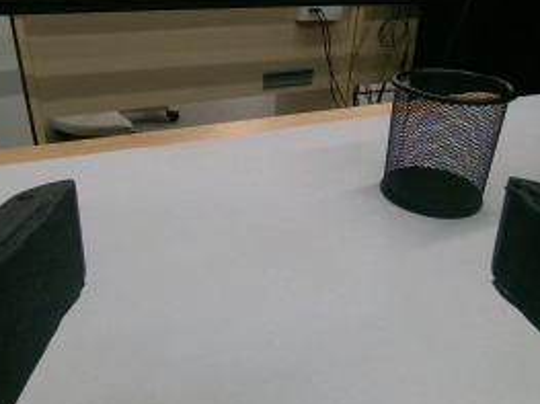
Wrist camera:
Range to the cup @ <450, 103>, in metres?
0.308 m
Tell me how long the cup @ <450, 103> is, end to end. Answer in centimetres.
12.3 cm
